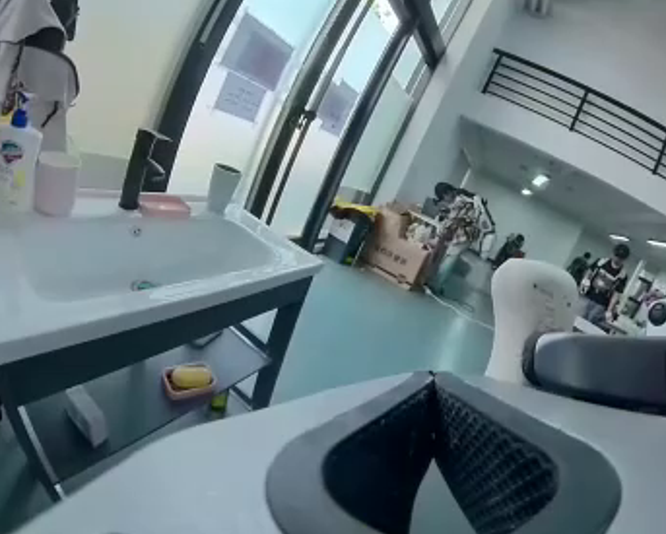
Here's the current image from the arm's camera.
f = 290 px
### Please tell me whether point (360,82) or point (478,51) is farther from the camera.
point (478,51)

### Estimate the camera's range to point (432,422). In centimetres, please. Roughly is fine. Just the number.
10

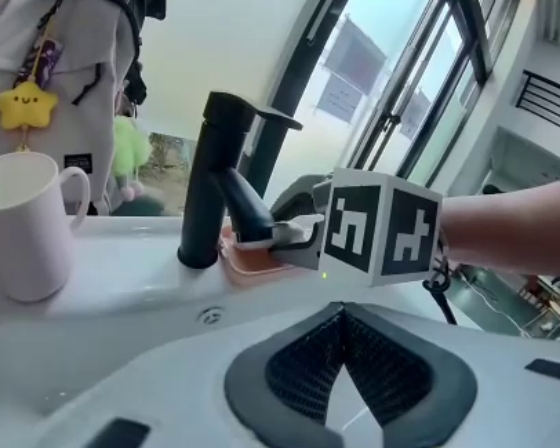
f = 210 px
### Please tell me whether point (287,138) or point (166,292) is farther from the camera.
point (287,138)

### Estimate the camera's range to point (386,43). In centimetres, please. Roughly is fine. Just the number.
92

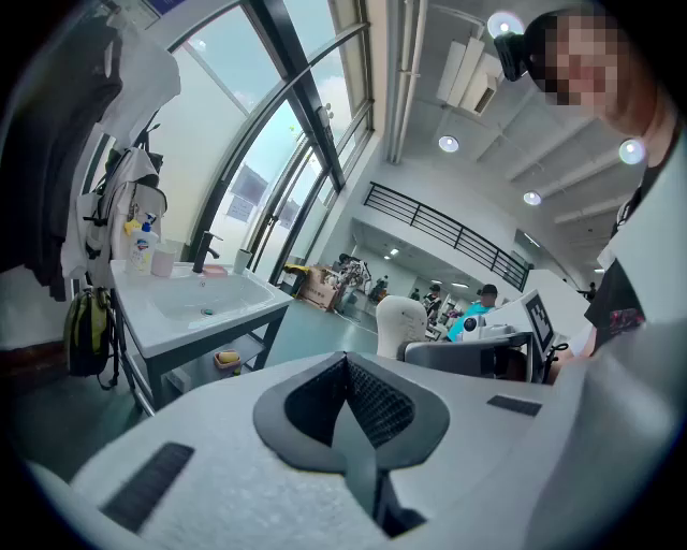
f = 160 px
### Please tell me whether point (376,187) or point (254,232) is farther from the camera.
point (376,187)

### Estimate the camera's range to point (428,272). In centimetres, please. Roughly is fine. Just the number.
549

